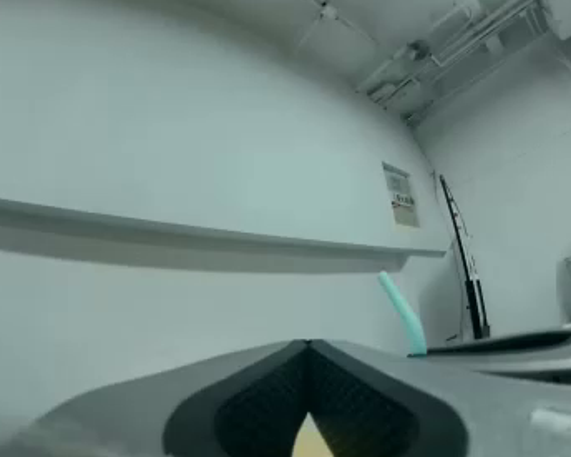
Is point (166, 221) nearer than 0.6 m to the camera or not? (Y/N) N
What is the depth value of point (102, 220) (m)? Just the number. 0.85
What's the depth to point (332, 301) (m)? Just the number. 1.40
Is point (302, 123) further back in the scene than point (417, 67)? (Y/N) N
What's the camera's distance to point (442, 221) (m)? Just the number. 2.12
